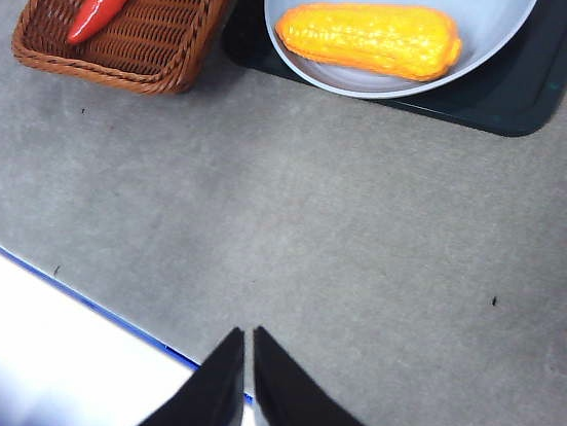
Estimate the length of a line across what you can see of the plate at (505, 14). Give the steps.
True size ≈ 16.4 cm
Edge pixels: (271, 41), (507, 41)
Apparent size = 507 - 271 = 236 px
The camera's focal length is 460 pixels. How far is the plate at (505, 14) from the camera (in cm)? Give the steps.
Distance = focal length * true size / apparent size = 460 * 16.4 / 236 = 32.0 cm
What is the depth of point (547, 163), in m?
0.304
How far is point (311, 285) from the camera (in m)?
0.334
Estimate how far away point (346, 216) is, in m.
0.339
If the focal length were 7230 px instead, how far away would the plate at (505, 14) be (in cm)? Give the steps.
Distance = focal length * true size / apparent size = 7230 * 16.4 / 236 = 502.4 cm
